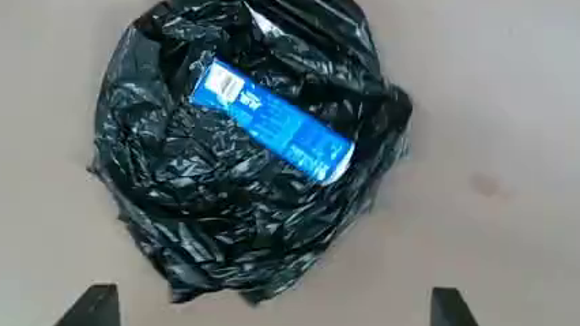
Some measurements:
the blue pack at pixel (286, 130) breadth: 0.051 metres
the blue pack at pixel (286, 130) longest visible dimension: 0.185 metres
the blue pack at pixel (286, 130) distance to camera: 0.564 metres
